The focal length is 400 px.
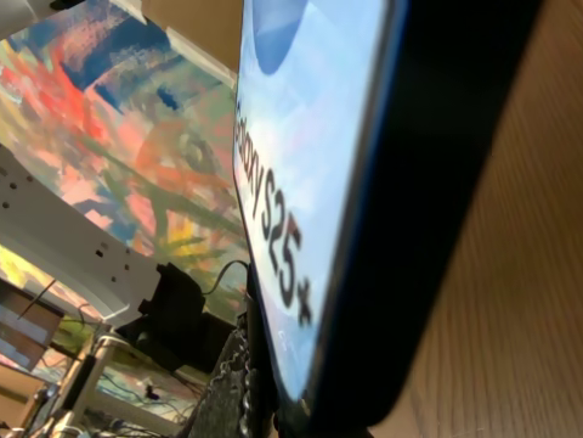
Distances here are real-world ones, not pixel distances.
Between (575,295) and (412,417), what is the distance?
0.125 meters

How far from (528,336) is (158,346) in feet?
1.040

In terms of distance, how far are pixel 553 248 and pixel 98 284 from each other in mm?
350

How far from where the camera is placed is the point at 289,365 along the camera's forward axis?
2.54 inches

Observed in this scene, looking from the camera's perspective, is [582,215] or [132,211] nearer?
[582,215]

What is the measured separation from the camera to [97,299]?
35.4 centimetres

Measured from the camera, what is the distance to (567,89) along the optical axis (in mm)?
311

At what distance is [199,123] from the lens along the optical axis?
0.939 metres

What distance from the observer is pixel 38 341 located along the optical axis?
187.1 cm

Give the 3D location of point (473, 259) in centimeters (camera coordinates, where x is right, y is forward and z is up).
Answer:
(13.1, 30.1, -3.0)

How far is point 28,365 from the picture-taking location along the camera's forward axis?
210.3 cm

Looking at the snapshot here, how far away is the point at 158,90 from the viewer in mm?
890

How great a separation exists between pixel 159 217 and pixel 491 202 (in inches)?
42.74

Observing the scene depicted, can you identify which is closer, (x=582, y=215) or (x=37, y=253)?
(x=582, y=215)

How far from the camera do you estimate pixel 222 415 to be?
0.062 meters

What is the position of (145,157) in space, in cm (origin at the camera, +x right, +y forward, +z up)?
(-40.4, 104.9, 16.9)

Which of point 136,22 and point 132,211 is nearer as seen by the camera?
point 136,22

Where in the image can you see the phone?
(309, 183)
